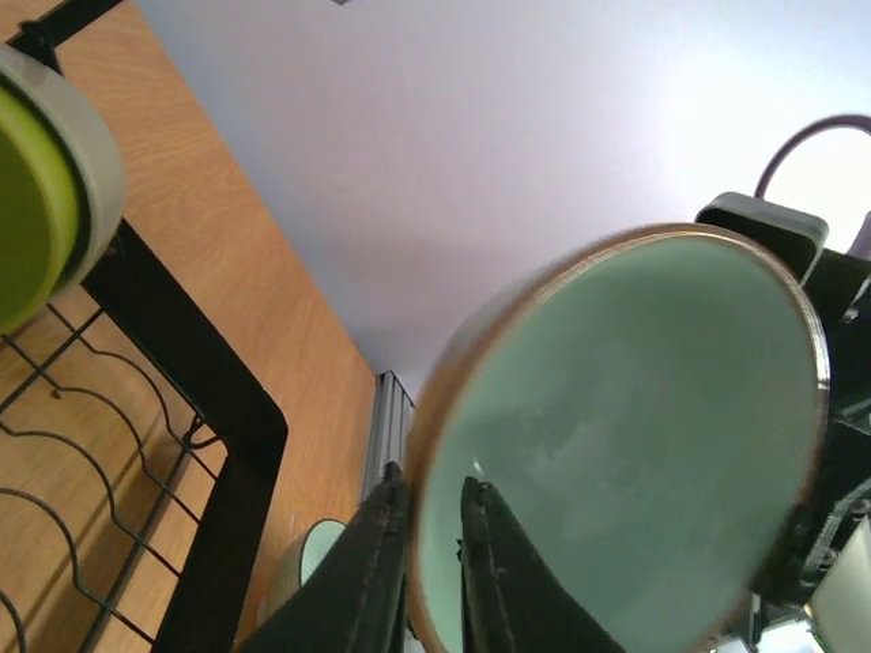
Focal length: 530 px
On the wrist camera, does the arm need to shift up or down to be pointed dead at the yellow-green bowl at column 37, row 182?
up
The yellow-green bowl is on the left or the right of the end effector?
left
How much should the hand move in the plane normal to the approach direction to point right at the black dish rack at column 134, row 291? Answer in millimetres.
181 left, 49 down
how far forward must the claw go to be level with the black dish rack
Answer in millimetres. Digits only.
217
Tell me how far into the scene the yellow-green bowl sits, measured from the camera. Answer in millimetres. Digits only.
187
